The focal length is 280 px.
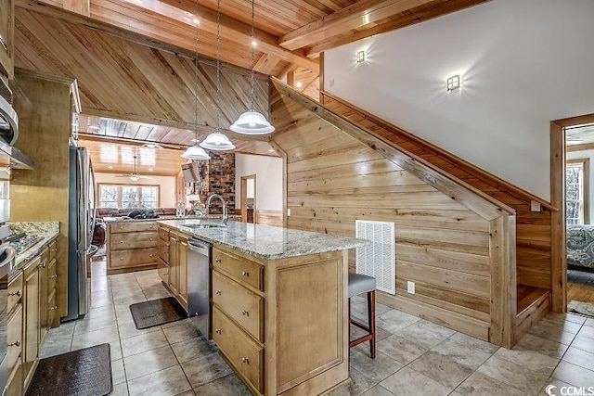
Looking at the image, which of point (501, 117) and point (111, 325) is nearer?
point (111, 325)

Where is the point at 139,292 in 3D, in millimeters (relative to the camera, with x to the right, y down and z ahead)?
(-2128, 1280, 3777)

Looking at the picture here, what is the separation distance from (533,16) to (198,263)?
184 inches

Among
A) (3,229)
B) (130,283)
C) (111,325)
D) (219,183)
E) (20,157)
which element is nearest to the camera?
(3,229)

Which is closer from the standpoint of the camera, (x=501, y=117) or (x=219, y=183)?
(x=501, y=117)

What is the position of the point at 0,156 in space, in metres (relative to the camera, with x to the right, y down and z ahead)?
(-1.73, -0.24, 1.62)

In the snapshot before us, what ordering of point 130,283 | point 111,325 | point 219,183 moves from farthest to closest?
point 219,183 > point 130,283 > point 111,325

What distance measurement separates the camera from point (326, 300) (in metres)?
1.80

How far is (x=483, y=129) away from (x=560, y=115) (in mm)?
753

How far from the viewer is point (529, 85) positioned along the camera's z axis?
11.1ft

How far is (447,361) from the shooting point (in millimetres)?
2148

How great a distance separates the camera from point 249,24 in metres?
4.89

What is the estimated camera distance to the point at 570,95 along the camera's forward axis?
10.3 ft

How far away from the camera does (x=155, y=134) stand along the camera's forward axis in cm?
457

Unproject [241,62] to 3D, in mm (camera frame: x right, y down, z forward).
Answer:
(-1391, -3414, 7035)

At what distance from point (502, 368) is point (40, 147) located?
4277mm

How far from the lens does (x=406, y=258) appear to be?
10.3ft

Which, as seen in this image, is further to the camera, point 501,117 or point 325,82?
point 325,82

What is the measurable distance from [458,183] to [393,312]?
1.56m

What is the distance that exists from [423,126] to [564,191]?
188 cm

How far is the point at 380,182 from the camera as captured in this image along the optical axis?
338 centimetres

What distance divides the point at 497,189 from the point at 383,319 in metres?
2.29

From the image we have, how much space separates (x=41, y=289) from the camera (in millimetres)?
2152
